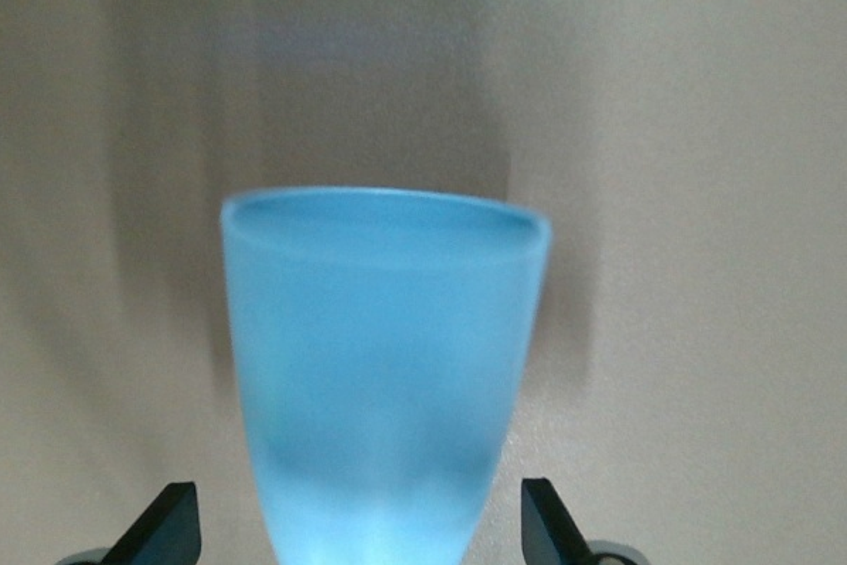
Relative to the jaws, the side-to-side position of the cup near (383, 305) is 0.8 cm to the right.
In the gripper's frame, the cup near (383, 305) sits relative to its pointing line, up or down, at 6.5 cm up.
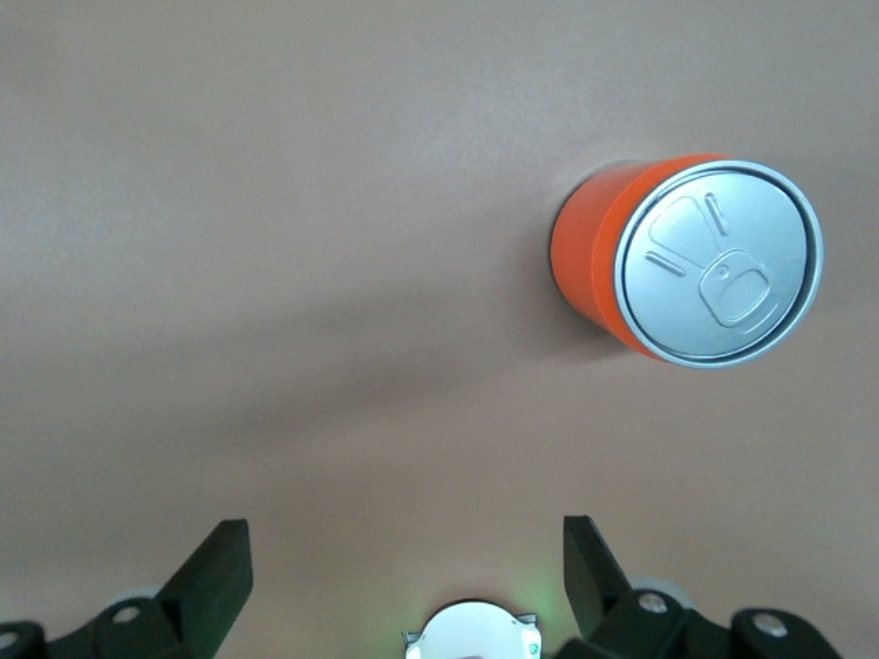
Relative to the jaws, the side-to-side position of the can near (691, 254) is 20.7 cm to the right.
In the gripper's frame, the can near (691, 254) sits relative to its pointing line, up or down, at 9.0 cm up.
